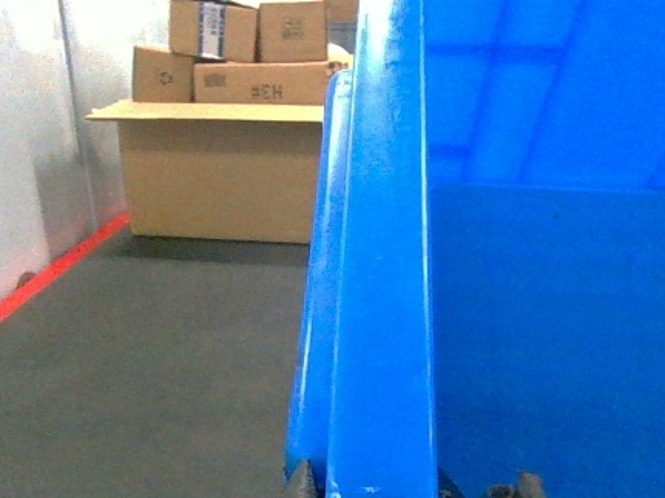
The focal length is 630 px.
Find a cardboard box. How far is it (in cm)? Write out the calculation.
Position in the image: (292, 26)
Opposite edges: (259, 31), (326, 31)
Apparent size = 326 - 259 = 67 px
Real size ≈ 11.1 cm
Distance = focal length × real size / apparent size = 630 × 11.1 / 67 = 104.4 cm
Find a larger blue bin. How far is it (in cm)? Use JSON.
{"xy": [577, 216], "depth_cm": 29.4}
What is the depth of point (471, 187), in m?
0.296
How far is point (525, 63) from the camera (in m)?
0.259
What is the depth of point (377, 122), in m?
0.125
